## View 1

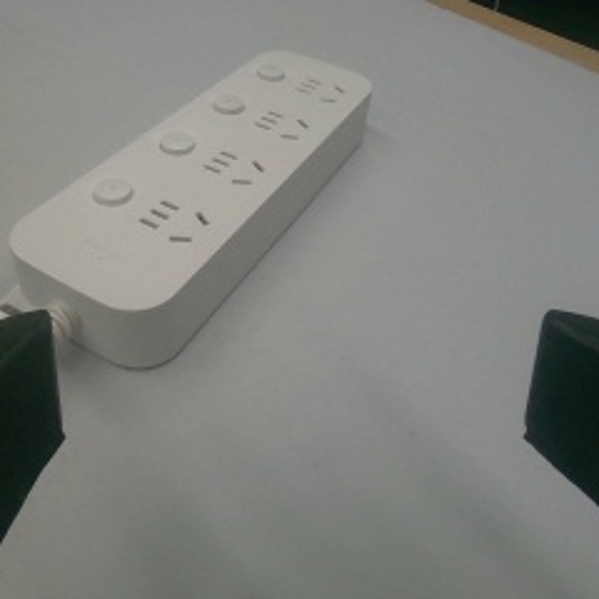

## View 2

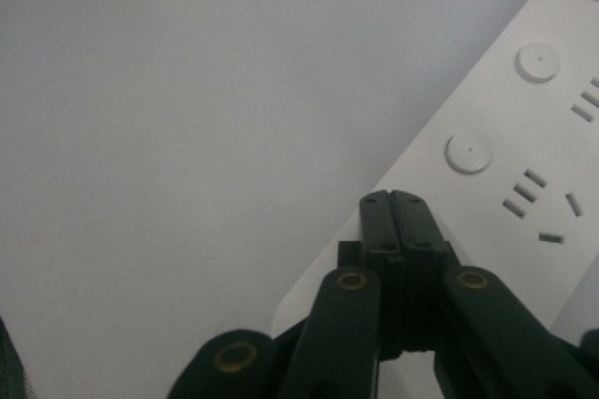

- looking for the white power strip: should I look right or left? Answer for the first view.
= left
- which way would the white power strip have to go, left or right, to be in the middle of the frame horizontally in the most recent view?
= left
